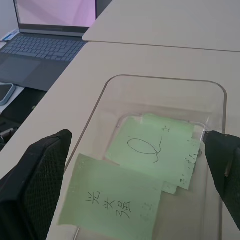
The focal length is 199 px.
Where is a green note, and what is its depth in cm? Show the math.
Pixel: (109, 200)
Edges: (68, 188), (157, 211)
Size in the image = sqrt((157 - 68)^2 + (211 - 188)^2) = 92 px
Real size ≈ 7.3 cm
Depth = focal length * real size / size in the image = 199 * 7.3 / 92 = 15.8 cm
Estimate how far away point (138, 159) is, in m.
0.176
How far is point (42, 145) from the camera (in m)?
0.076
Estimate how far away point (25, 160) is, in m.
0.066
